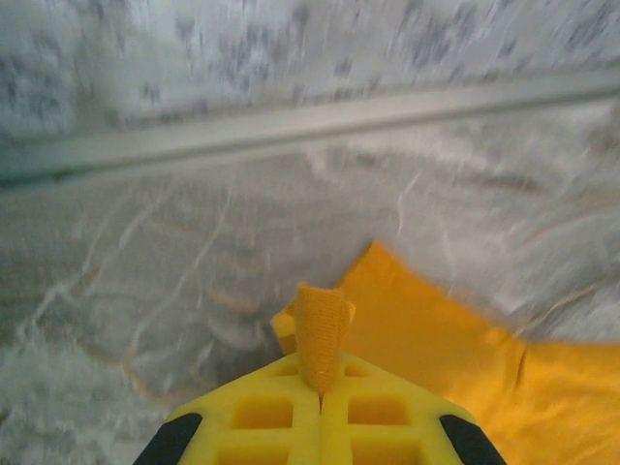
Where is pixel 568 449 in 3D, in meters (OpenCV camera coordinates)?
(0.139, 0.119, 0.207)

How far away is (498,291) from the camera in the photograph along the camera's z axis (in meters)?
0.230

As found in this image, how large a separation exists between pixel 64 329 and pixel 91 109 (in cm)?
12.3

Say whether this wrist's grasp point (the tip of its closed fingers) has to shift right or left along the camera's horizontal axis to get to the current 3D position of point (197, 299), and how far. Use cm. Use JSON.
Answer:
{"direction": "left", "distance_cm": 6.6}

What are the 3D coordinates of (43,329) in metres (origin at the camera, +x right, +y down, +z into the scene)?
(-0.141, 0.050, 0.195)

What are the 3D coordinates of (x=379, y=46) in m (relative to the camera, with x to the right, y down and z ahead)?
(0.038, -0.108, 0.220)

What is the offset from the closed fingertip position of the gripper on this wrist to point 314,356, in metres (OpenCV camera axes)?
(-0.001, -0.010, -0.017)

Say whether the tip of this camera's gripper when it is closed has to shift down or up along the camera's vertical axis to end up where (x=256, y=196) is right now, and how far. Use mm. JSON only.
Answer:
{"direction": "up", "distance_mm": 57}

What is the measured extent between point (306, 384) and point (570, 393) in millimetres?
213

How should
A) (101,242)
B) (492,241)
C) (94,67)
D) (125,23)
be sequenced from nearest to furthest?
(125,23), (94,67), (101,242), (492,241)

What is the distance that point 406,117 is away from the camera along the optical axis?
0.252 meters

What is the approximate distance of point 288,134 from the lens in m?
0.238

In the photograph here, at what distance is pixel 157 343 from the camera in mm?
200

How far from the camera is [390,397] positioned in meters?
0.070

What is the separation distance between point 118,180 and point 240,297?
0.322ft

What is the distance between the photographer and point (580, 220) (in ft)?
0.812

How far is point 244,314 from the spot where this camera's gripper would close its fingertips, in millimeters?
123

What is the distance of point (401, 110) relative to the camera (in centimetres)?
25.3

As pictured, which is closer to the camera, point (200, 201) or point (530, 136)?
point (200, 201)

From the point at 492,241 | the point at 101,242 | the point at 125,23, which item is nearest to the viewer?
the point at 125,23

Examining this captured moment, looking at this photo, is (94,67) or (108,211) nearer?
(94,67)

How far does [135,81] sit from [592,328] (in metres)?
0.303

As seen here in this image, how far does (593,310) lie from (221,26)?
0.880 feet

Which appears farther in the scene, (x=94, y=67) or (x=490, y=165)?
(x=490, y=165)

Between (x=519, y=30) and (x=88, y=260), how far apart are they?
28.9 cm

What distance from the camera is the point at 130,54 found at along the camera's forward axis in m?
0.183

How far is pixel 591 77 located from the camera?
0.923 ft
